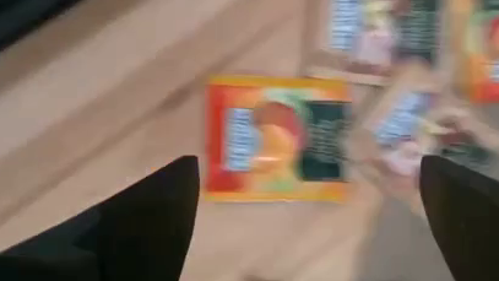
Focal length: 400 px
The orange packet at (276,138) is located 9.9 centimeters from the end effector's fingertips.
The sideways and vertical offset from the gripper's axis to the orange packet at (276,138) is 1.1 centimeters to the left and 3.1 centimeters down.
